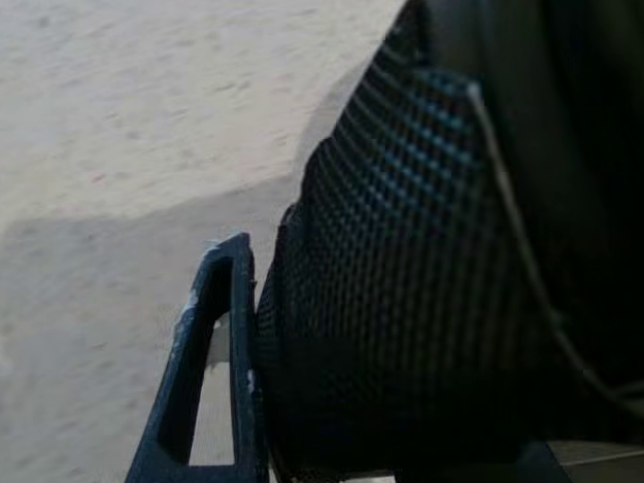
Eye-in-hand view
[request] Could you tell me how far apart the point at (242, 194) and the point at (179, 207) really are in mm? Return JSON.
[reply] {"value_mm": 22}
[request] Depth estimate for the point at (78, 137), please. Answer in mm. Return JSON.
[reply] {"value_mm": 236}
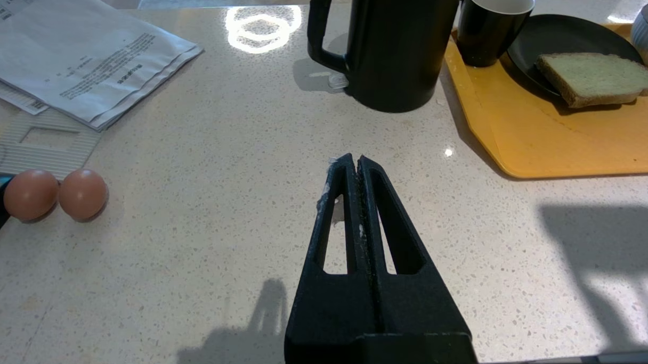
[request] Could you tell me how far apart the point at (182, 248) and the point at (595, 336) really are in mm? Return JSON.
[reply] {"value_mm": 435}
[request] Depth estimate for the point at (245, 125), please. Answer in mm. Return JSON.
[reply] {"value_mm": 482}
